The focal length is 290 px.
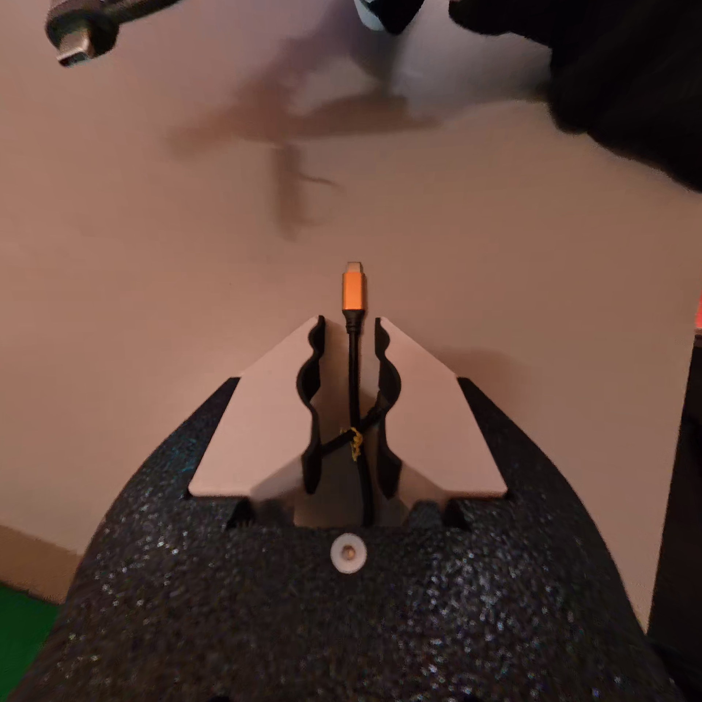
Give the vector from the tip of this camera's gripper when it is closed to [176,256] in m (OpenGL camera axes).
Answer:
(-0.095, 0.037, -0.008)

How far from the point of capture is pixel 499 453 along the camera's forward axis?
0.235ft

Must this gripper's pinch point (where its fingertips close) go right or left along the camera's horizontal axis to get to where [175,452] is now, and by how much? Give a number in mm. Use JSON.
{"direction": "left", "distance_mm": 42}

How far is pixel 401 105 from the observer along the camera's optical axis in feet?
0.57

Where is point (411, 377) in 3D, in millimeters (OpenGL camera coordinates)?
(20, -9, -96)

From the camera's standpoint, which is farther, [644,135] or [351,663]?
[644,135]

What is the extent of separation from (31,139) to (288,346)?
0.21m

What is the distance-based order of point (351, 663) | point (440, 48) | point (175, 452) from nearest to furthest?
point (351, 663) < point (175, 452) < point (440, 48)

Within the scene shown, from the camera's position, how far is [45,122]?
6.72 inches

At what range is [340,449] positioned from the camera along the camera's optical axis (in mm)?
147

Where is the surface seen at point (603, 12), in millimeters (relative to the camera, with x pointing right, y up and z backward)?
(115, 153, -134)

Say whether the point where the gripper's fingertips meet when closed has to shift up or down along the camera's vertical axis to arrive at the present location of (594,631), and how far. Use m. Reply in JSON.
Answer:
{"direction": "down", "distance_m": 0.057}

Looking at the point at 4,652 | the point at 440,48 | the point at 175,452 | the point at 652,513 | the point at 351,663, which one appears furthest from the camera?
the point at 440,48

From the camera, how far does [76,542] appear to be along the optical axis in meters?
0.14

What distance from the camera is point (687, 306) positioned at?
0.16 meters

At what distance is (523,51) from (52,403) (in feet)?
1.08

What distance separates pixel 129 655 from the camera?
0.04m

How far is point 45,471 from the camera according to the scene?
0.14m

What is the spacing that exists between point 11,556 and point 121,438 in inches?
2.76

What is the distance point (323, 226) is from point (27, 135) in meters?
0.18

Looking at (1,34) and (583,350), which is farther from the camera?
(1,34)

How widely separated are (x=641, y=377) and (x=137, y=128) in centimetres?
30.8

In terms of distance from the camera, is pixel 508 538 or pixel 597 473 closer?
pixel 508 538

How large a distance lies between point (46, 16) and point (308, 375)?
0.28 meters

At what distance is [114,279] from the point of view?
15.9 centimetres

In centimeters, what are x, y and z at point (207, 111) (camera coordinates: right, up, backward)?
(-8.4, 14.0, -17.2)

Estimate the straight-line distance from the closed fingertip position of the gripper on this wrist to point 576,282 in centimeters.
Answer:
12.3
